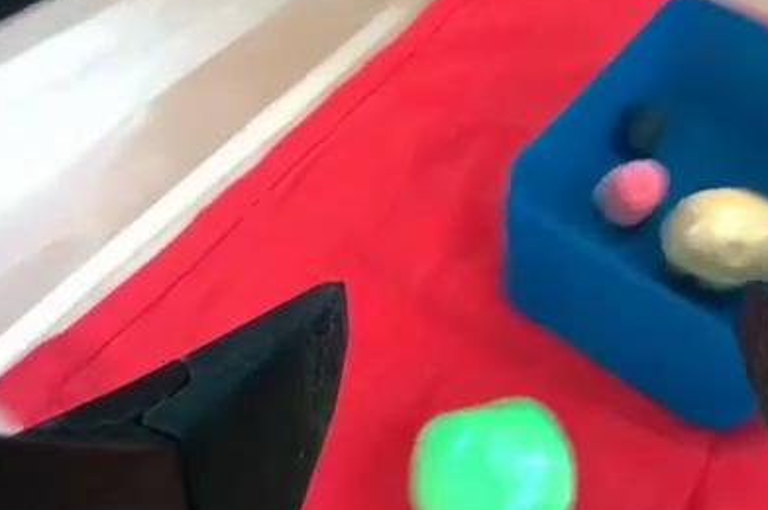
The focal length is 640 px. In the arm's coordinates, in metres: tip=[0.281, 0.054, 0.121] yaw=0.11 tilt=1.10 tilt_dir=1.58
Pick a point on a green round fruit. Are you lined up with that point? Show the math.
Green round fruit: pixel (493, 471)
Going straight down, the gripper lands at: (438, 501)
Gap right in the image ≈ 0.015 m
Gap up in the image ≈ 0.006 m
Image right, in the arm's axes = (cos(yaw), sin(yaw)) = (cos(0.11), sin(0.11)) = (0.994, 0.110)
Image up, in the arm's axes = (-sin(yaw), cos(yaw)) = (-0.110, 0.994)
Move = gap right × image right + gap up × image up = 0.015 × (0.994, 0.110) + 0.006 × (-0.110, 0.994) = (0.014, 0.008) m
Goal = tip + move = (0.281, 0.054) + (0.014, 0.008) = (0.295, 0.062) m
Distance to move = √(0.014² + 0.008²) = 0.016 m
Lined up (within 0.02 m)? 0.016 < 0.02, so yes
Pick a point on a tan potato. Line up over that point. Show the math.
Tan potato: pixel (733, 234)
Going straight down, the gripper lands at: (438, 501)
Gap right in the image ≈ 0.120 m
Gap up in the image ≈ 0.110 m
Image right, in the arm's axes = (cos(yaw), sin(yaw)) = (cos(0.11), sin(0.11)) = (0.994, 0.110)
Image up, in the arm's axes = (-sin(yaw), cos(yaw)) = (-0.110, 0.994)
Move = gap right × image right + gap up × image up = 0.120 × (0.994, 0.110) + 0.110 × (-0.110, 0.994) = (0.107, 0.123) m
Goal = tip + move = (0.281, 0.054) + (0.107, 0.123) = (0.388, 0.177) m
Distance to move = √(0.107² + 0.123²) = 0.163 m
Lined up before the move (within 0.02 m)? 0.163 ≥ 0.02, so no
